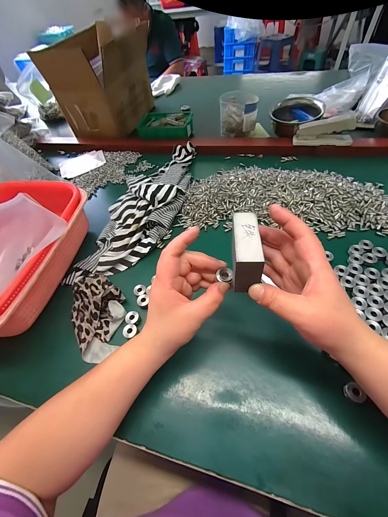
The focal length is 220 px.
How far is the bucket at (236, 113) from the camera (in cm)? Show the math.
Edges: (238, 90), (238, 136)
Physical size ≈ 12.6 cm
Apparent size = 136 − 90 = 46 px
Depth = focal length × physical size / apparent size = 220 × 12.6 / 46 = 60.3 cm
